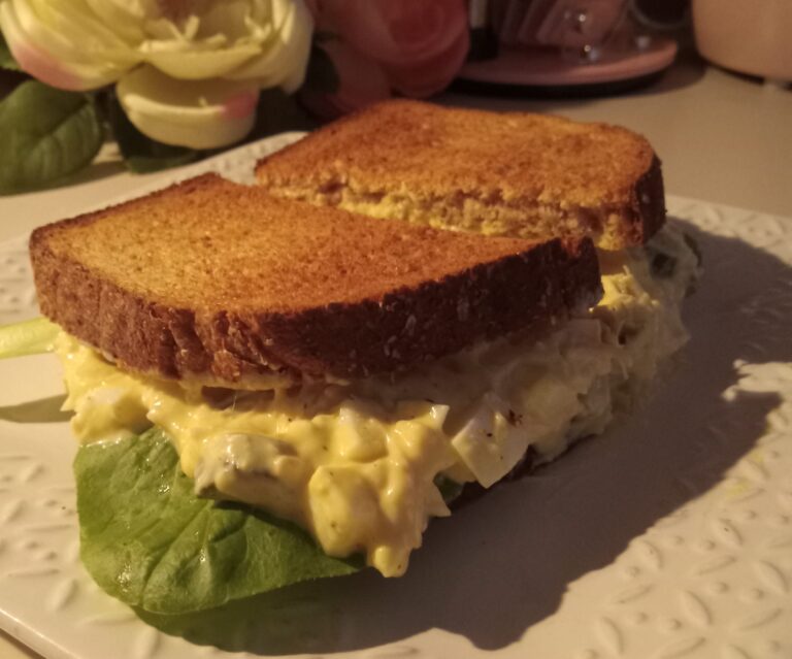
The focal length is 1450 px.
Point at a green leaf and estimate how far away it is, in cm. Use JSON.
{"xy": [179, 534], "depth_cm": 25.4}
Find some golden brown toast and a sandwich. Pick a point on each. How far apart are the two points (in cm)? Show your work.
Golden brown toast: pixel (290, 287), depth: about 27.6 cm
Sandwich: pixel (350, 343), depth: about 25.9 cm
Difference across the image: about 1.6 cm
Depth difference = 27.6 - 25.9 = 1.7 cm
Distance = sqrt(difference across the image^2 + depth difference^2) = sqrt(1.6^2 + 1.7^2) = 2.3 cm
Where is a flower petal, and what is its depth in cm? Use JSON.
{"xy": [188, 108], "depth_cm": 43.5}
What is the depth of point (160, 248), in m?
0.307
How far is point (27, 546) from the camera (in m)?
0.256
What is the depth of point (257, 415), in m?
0.261
